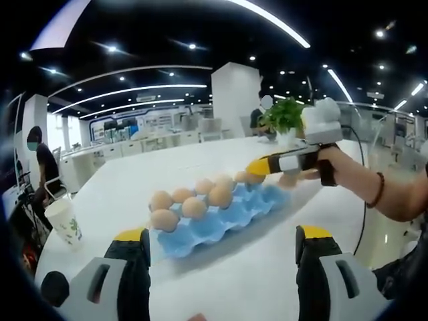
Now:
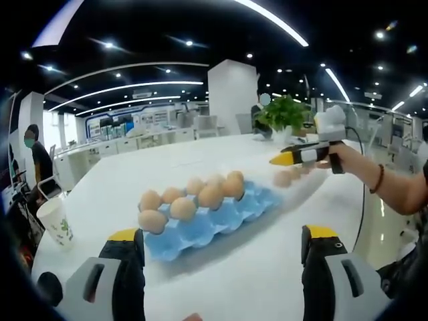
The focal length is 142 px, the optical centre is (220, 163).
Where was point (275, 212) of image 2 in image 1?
[281, 210]
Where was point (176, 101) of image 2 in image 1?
[180, 105]
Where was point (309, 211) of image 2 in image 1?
[313, 210]
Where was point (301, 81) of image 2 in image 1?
[304, 82]
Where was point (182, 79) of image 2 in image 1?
[186, 83]
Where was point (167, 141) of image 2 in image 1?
[172, 144]
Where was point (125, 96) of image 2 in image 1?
[129, 99]
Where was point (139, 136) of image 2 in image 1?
[144, 139]
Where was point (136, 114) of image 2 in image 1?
[140, 117]
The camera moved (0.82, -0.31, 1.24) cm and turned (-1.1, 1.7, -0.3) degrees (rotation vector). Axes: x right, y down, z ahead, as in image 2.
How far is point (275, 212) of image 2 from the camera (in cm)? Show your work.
Match in image 1: (281, 210)
Lens distortion: too large to triangulate
Depth ~ 24.2 cm
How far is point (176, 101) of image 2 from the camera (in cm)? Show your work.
Match in image 1: (180, 105)
Lens distortion: too large to triangulate
Depth ~ 533.9 cm
